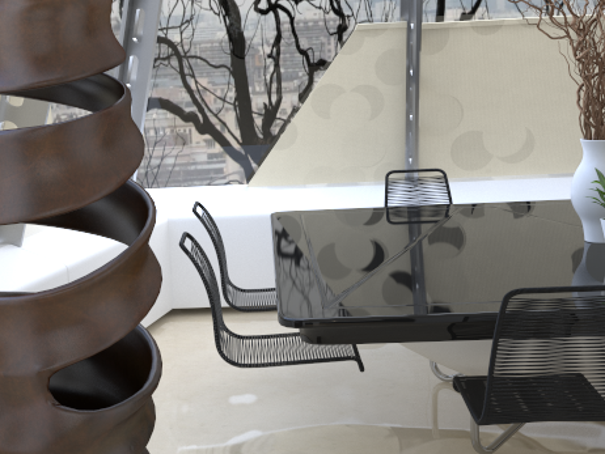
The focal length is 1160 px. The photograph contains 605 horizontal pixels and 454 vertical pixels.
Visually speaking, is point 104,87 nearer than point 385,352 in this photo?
Yes

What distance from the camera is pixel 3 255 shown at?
5.46m

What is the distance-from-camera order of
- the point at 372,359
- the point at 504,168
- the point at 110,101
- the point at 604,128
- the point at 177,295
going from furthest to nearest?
the point at 504,168, the point at 177,295, the point at 372,359, the point at 604,128, the point at 110,101

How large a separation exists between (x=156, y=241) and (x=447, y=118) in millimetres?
2026

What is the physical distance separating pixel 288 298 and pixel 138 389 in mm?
1152

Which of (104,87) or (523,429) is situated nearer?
(104,87)

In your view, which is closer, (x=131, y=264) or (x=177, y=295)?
(x=131, y=264)

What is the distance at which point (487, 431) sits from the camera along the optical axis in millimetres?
4995

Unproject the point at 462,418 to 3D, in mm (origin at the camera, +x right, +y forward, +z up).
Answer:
(689, 5170, -828)

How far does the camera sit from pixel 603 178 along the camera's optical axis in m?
4.62

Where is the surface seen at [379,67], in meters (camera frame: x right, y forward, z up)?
(0.47, 7.29, 1.00)

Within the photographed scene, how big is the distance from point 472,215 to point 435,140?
1717mm

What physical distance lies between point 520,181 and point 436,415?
2.60 metres

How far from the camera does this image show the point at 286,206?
719cm

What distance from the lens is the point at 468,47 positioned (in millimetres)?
7265

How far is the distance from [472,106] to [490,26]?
523 mm

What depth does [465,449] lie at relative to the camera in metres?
4.78

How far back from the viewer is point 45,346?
2.68m

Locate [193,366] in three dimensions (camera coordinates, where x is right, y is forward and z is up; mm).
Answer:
(-573, 6066, -732)

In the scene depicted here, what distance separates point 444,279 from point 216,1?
11.0 ft

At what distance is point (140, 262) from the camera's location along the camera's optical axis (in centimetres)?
280

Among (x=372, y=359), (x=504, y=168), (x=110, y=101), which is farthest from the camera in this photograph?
(x=504, y=168)

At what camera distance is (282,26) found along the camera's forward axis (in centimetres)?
721
